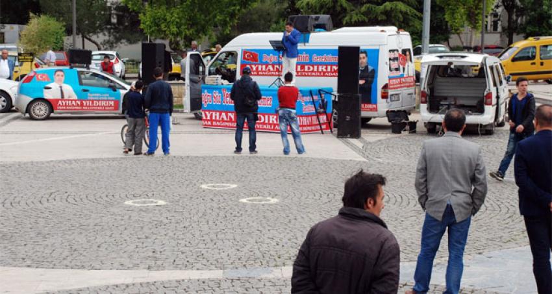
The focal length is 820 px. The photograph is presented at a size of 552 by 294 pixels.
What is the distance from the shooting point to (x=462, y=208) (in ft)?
20.9

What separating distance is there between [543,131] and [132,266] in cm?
392

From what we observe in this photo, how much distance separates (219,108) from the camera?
68.0ft

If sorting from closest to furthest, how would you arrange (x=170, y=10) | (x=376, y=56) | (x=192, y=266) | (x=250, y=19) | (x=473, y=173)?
1. (x=473, y=173)
2. (x=192, y=266)
3. (x=376, y=56)
4. (x=170, y=10)
5. (x=250, y=19)

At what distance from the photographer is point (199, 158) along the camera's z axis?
1541 cm

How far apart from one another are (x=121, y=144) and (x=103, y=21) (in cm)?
4251

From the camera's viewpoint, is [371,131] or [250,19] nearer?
[371,131]

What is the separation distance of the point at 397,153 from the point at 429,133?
146 inches

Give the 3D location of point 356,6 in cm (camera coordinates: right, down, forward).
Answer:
(481, -839, 4853)

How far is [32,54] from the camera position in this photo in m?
31.6

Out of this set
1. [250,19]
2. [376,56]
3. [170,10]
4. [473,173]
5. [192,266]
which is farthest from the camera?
[250,19]

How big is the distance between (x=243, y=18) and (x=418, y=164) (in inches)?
2033

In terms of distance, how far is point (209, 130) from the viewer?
20.6 metres

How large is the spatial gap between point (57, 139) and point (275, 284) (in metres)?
12.3

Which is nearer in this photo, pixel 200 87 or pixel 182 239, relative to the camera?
pixel 182 239

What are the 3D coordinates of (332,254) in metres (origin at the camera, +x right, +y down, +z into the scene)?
(0.27, 0.51, 3.91)

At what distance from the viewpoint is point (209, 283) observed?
714 centimetres

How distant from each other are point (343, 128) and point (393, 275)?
14925 mm

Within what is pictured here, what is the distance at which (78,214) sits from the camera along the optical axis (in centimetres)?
1023

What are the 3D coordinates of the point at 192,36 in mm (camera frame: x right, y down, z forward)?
(-3394, -4490, 33156)

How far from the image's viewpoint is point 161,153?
1611 cm

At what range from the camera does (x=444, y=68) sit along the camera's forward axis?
65.7 feet

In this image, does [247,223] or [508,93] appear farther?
[508,93]
